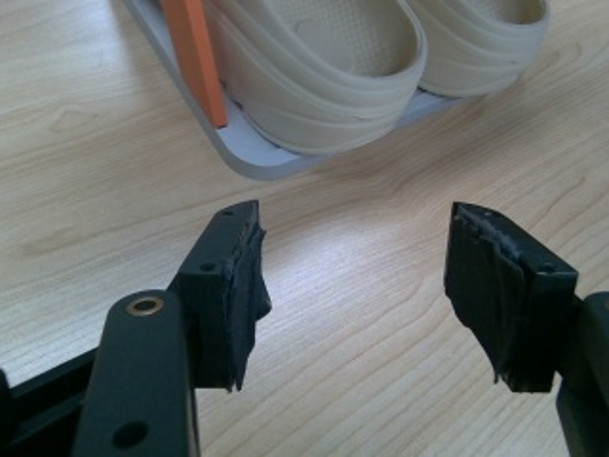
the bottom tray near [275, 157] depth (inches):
8.0
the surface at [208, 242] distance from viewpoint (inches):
3.4
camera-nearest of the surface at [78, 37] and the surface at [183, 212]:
surface at [183, 212]
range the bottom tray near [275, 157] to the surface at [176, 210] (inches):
2.1
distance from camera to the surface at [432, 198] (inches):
9.1
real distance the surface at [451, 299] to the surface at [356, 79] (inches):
4.1
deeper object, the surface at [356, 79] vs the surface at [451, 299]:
surface at [356, 79]
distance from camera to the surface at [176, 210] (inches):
7.5
